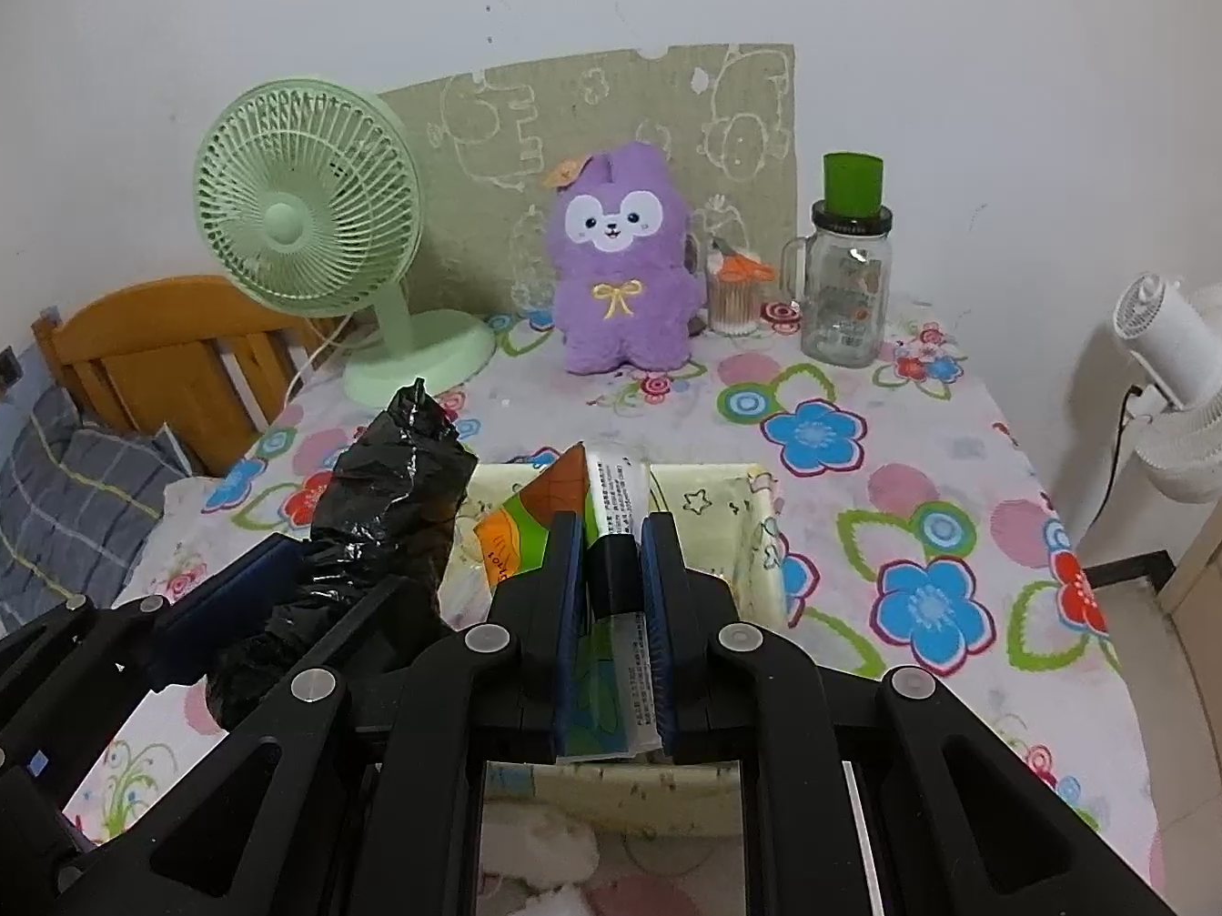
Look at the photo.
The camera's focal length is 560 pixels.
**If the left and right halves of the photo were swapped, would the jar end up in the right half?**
no

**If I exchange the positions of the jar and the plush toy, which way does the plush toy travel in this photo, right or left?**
right

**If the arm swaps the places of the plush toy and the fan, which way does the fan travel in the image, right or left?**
right

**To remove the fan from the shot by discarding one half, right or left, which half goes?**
left

